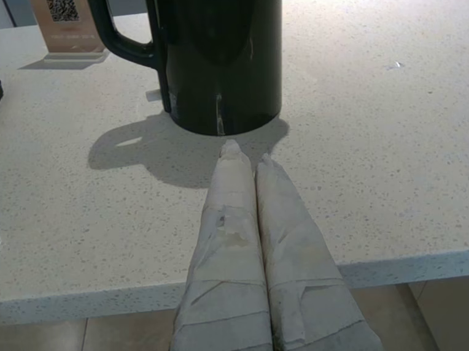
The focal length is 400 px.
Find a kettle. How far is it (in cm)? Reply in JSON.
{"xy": [224, 41], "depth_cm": 37.3}
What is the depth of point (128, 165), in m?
0.419
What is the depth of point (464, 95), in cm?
46.7
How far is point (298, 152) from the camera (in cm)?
41.6
